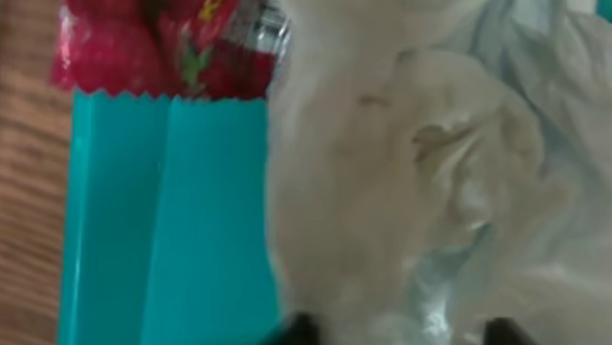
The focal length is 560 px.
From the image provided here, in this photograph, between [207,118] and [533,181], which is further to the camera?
[207,118]

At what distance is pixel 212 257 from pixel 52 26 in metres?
0.070

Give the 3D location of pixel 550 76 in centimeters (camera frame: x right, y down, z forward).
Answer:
(4.1, -1.6, 8.8)

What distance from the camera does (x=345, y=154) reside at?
0.088 m

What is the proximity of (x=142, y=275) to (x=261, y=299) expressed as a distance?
0.033 metres

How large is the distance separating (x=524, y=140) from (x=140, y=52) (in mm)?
61

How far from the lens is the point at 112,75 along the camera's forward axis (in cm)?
8.2

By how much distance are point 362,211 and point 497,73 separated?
33 mm

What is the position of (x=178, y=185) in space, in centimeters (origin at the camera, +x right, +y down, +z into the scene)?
(-3.2, 0.3, 15.3)

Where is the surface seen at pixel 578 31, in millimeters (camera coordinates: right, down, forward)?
(45, -23, 86)

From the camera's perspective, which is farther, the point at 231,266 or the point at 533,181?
the point at 231,266

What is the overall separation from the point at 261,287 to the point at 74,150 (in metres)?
0.058

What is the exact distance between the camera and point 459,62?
90mm

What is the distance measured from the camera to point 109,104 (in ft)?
0.454

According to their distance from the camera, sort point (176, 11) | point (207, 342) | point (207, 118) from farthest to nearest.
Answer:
point (207, 342)
point (207, 118)
point (176, 11)

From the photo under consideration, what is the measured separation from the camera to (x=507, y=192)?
0.089 meters

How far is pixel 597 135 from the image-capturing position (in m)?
0.085

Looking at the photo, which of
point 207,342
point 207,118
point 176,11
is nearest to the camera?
point 176,11

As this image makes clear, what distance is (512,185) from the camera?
8.9 centimetres

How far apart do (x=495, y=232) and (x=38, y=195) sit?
12.9 centimetres

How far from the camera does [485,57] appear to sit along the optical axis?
0.299 feet

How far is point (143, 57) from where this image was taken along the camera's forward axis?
0.275 ft

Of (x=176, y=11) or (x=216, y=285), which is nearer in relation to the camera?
(x=176, y=11)
